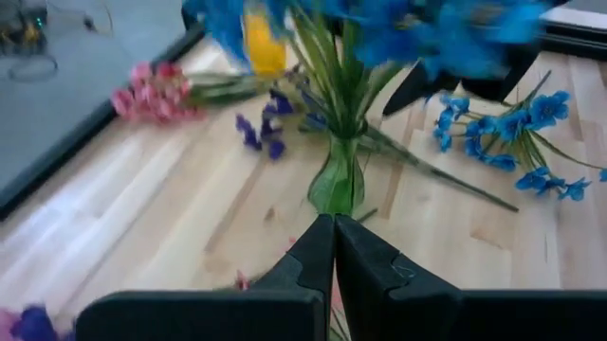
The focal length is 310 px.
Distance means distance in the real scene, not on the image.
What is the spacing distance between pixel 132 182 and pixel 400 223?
326mm

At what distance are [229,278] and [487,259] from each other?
0.268 metres

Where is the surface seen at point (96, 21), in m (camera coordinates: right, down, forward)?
(-1.565, -1.136, 2.268)

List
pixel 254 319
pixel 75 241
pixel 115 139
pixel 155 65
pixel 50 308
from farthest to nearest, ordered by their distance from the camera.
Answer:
pixel 155 65
pixel 115 139
pixel 75 241
pixel 50 308
pixel 254 319

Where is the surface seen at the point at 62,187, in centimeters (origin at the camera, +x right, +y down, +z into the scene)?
(-30.1, 1.7, 37.5)

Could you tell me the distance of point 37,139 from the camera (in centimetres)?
158.7

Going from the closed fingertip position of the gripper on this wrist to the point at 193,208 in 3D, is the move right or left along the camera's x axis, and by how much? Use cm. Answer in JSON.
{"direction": "left", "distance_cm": 14.1}

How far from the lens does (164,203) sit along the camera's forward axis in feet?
1.185

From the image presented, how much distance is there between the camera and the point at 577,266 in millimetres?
313

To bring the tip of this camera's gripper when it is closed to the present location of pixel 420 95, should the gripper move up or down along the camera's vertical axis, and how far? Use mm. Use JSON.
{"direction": "up", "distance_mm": 83}

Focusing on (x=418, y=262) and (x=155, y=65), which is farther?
(x=155, y=65)

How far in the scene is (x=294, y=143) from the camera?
1.366 feet

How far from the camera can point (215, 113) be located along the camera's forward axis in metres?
0.451

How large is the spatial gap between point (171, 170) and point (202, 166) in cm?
3.9

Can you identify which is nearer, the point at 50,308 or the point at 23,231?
the point at 50,308

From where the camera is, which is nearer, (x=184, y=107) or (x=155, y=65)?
(x=184, y=107)

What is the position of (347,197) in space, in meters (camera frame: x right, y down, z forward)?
(0.043, 0.025, 0.322)

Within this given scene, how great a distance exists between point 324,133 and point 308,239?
1.149 feet

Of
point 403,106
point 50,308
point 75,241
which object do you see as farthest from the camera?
point 75,241

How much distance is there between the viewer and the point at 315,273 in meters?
0.064

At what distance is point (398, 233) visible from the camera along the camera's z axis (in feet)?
1.106

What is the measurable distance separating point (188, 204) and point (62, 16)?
2.856 m

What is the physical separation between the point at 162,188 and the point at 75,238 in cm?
10.3

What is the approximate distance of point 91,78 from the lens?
1889mm

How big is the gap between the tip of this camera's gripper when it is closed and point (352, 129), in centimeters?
15.2

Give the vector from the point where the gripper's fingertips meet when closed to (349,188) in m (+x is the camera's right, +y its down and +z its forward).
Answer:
(0.034, -0.004, 0.205)

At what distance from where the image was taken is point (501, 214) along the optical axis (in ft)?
1.147
